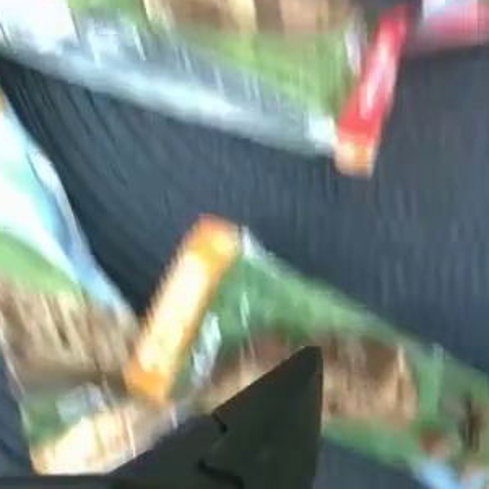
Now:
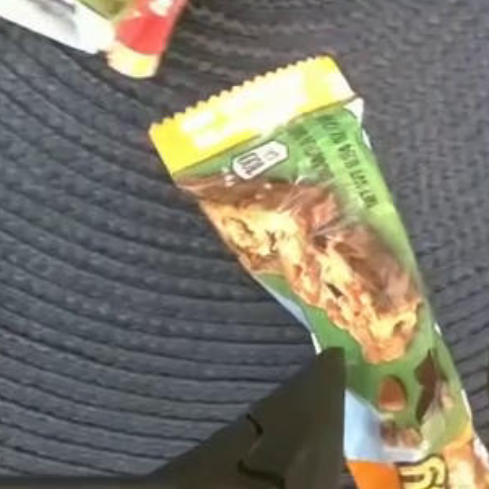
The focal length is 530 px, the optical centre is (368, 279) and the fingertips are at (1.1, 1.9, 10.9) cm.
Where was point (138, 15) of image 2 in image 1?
[353, 111]
